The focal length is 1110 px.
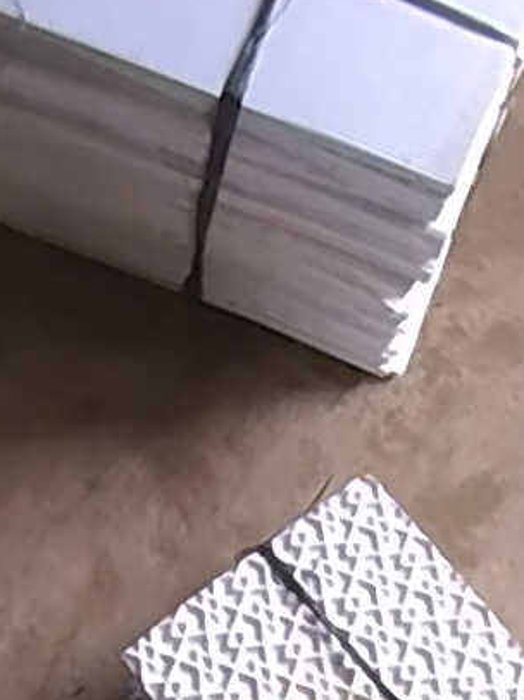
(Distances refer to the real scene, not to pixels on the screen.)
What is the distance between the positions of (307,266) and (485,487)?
182mm

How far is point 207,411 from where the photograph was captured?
0.650 metres

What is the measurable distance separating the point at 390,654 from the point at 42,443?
0.257 metres

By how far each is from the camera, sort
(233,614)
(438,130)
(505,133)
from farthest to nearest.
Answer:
(505,133)
(438,130)
(233,614)

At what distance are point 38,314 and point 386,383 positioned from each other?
0.705 ft

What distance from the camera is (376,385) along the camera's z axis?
0.678 m

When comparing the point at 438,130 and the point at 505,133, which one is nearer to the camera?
the point at 438,130

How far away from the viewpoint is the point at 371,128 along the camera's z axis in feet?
1.681

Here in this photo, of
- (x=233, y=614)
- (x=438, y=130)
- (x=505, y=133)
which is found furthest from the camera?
(x=505, y=133)

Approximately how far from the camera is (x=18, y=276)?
670 millimetres

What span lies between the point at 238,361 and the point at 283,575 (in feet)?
0.713

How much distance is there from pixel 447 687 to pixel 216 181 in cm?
26.1

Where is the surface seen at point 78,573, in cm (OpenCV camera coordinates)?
(-10.2, 12.4, 60.5)

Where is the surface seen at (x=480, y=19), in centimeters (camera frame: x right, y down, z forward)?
(10.3, -15.6, 54.0)

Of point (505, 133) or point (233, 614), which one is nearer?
point (233, 614)

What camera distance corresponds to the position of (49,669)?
58.0 centimetres

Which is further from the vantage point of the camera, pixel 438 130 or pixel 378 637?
pixel 438 130

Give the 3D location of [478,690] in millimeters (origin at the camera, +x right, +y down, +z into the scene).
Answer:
(89, 140, 455)

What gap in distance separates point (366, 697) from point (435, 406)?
0.846 feet

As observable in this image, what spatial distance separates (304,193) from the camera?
53.9 centimetres

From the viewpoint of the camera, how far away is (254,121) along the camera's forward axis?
52.0cm

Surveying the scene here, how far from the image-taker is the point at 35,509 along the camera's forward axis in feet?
2.013

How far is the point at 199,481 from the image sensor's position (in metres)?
0.635
